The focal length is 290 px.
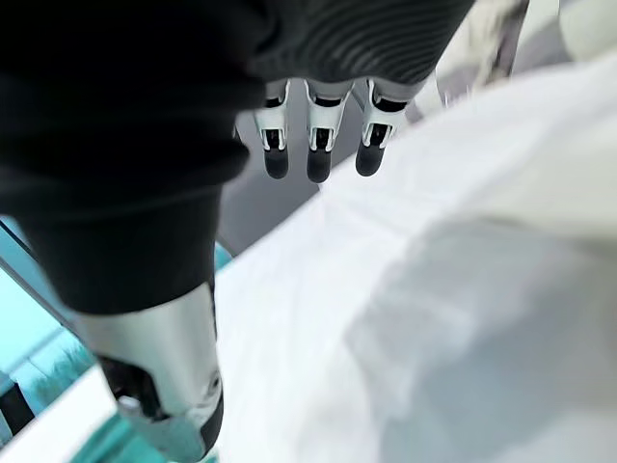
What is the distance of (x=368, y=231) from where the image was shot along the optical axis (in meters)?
0.378

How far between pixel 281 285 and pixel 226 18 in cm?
37.5

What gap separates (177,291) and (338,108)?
14.1cm

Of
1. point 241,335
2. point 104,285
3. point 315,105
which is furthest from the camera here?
point 241,335

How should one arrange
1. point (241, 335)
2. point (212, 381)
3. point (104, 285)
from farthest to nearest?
point (241, 335) > point (212, 381) > point (104, 285)

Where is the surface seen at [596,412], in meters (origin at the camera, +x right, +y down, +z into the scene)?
(0.143, 0.082, 0.136)

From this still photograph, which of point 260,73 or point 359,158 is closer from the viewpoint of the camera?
point 260,73

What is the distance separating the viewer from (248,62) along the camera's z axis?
2.08 inches

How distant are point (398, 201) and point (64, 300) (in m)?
0.387

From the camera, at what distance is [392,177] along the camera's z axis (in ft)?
1.520

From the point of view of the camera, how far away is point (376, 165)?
6.86 inches

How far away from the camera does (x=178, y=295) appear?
0.203 ft

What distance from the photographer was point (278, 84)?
123mm

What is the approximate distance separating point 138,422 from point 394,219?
0.341 metres

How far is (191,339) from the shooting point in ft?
0.219

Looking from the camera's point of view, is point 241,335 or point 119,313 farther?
point 241,335

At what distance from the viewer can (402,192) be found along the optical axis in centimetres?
40.7

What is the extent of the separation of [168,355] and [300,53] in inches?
2.81

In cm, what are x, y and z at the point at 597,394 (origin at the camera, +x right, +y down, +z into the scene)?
(14.8, 7.5, 14.1)

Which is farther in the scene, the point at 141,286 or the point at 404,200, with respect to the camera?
the point at 404,200

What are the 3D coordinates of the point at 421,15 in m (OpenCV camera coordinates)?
(0.026, -0.049, 0.062)

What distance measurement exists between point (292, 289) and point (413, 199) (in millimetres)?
195

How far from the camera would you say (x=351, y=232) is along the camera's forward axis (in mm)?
402
